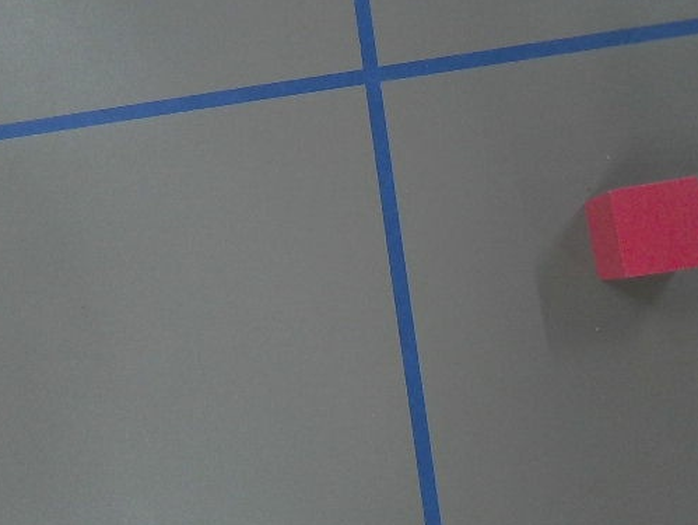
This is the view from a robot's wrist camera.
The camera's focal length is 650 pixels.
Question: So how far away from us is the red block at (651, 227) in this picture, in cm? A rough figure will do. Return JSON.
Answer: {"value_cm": 35}

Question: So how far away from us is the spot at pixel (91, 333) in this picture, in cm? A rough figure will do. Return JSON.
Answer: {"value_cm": 43}

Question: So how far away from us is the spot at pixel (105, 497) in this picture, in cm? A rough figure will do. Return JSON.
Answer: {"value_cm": 43}

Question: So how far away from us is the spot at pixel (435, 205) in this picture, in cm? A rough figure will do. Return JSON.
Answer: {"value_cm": 41}

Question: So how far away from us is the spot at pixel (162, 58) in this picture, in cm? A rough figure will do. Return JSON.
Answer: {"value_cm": 43}

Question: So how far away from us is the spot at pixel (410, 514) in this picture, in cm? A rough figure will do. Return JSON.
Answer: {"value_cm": 41}

